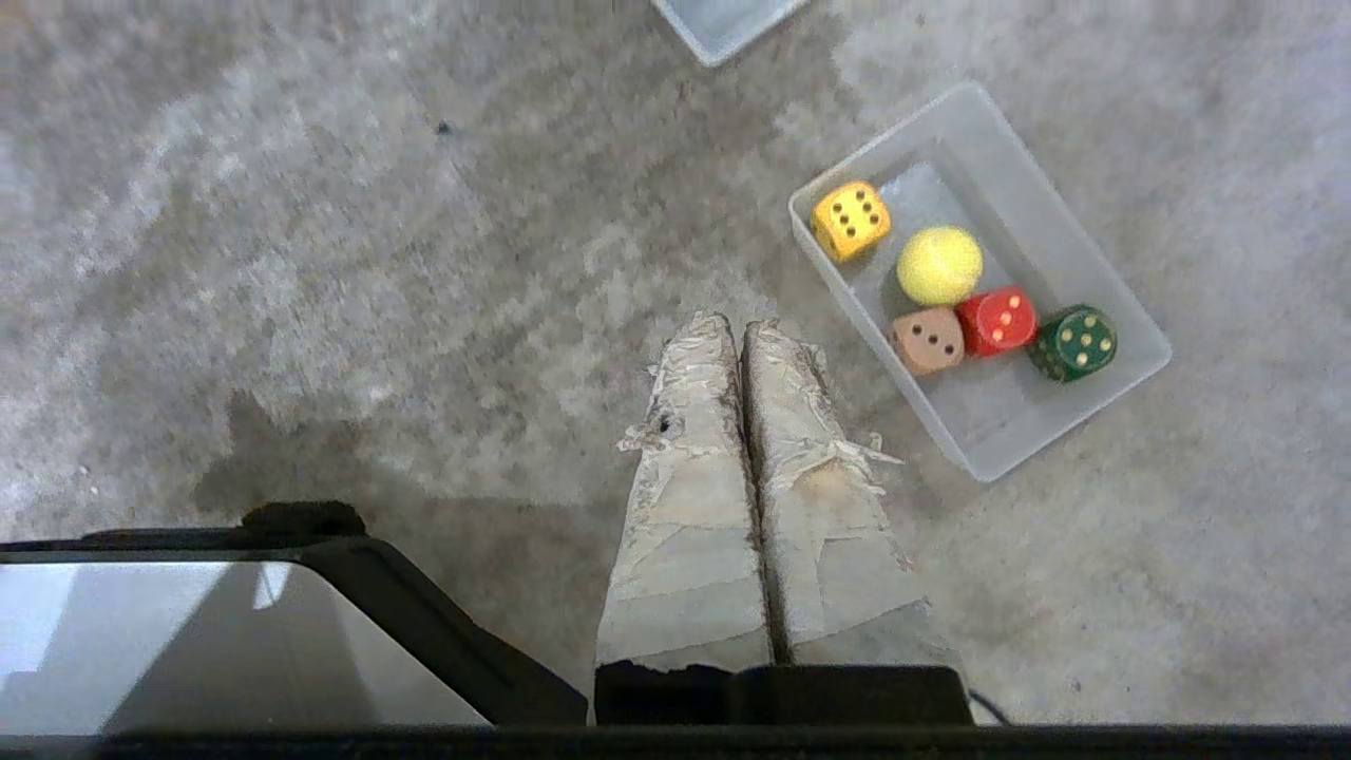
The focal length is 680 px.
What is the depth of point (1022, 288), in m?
0.585
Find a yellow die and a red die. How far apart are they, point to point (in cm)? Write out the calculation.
Yellow die: at (851, 220), depth ≈ 54.4 cm
Red die: at (996, 315), depth ≈ 53.5 cm
Offset in the image plane ≈ 13.7 cm
Depth offset = 54.4 - 53.5 = 0.9 cm
Straight-line distance = sqrt(offset in the image plane^2 + depth offset^2) = sqrt(13.7^2 + 0.9^2) = 13.7 cm
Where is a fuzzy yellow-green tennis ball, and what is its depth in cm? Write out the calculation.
Pixel: (940, 265)
Edges: (897, 266), (982, 266)
Size in pixels = 982 - 897 = 85 px
Real size ≈ 6.4 cm
Distance = focal length * real size / size in pixels = 680 * 6.4 / 85 = 51.2 cm
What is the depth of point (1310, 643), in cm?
57.2
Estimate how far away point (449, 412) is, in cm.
60.9
